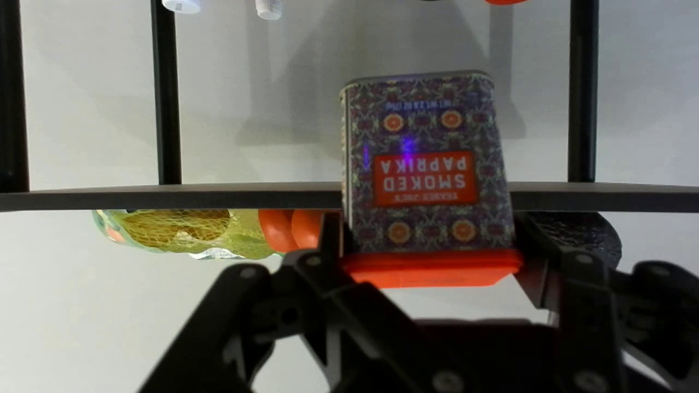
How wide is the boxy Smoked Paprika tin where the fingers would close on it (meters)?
0.058 metres
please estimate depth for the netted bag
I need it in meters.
0.392 metres
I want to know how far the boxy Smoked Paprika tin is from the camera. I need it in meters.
0.142 metres
